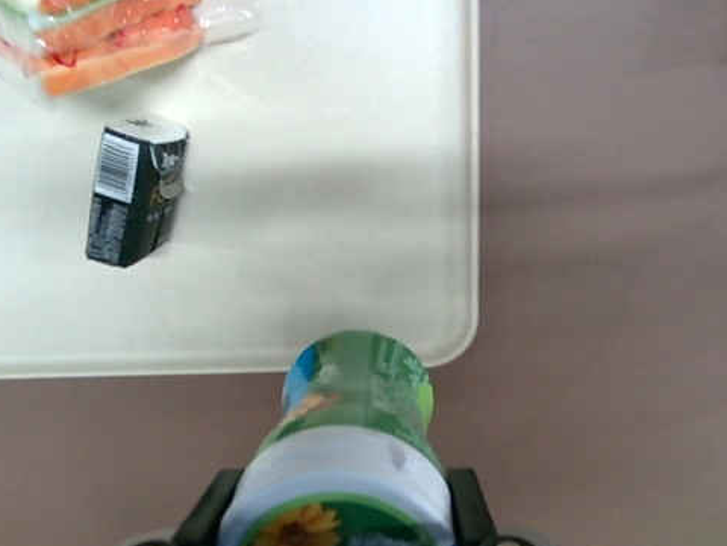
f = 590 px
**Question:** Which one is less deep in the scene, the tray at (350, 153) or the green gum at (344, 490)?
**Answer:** The green gum is closest.

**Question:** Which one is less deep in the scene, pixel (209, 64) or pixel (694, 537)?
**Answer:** Pixel (209, 64) is closest.

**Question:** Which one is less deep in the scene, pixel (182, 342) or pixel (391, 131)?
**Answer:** Pixel (391, 131) is closest.

